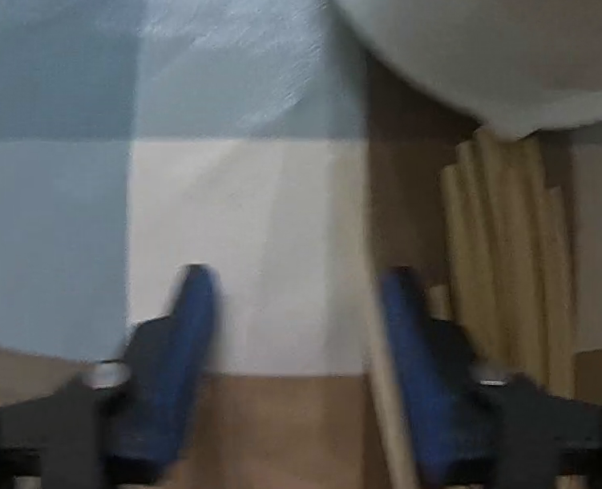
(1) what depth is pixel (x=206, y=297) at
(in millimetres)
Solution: 121 mm
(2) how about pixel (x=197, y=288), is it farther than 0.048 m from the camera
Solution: Yes
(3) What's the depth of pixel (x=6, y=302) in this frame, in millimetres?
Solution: 131 mm
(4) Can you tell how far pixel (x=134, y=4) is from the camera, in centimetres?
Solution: 12.9 cm
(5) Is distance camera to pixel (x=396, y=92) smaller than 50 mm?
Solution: No
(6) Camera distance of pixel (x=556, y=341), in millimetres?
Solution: 131 mm
